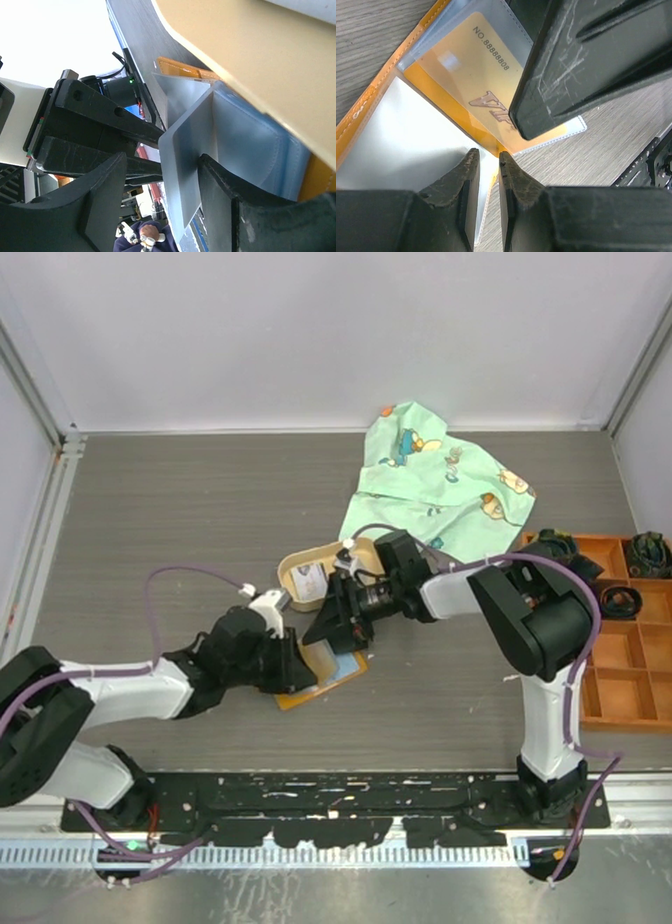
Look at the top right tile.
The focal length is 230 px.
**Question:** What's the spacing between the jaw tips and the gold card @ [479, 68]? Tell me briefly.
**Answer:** Straight-line range from the fingertips to the gold card @ [479, 68]: 5.7cm.

